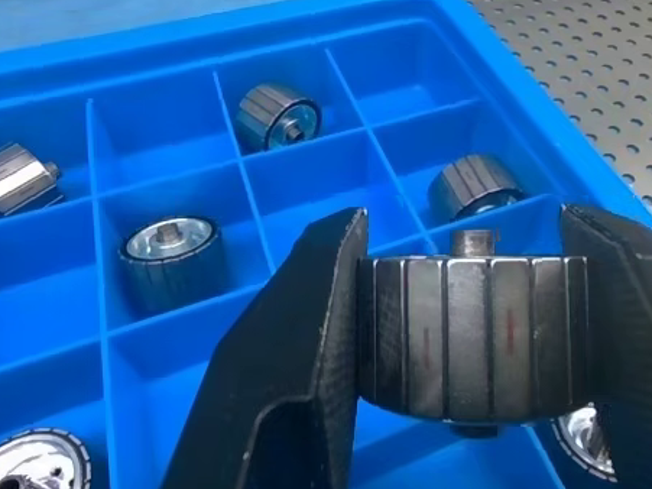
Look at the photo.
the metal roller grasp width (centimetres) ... 3
